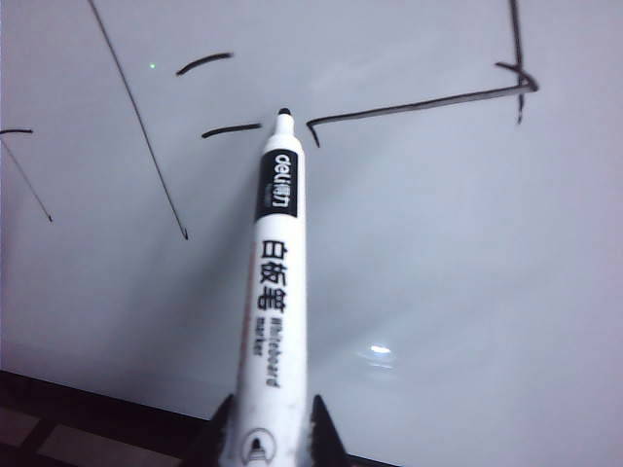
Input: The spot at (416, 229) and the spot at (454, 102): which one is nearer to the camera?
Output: spot at (454, 102)
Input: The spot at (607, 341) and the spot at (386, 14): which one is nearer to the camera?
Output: spot at (386, 14)
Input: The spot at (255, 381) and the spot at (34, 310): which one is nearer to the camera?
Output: spot at (255, 381)
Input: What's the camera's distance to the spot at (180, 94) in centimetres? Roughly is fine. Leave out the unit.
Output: 18
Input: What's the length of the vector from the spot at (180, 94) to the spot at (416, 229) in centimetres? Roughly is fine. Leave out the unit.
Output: 11
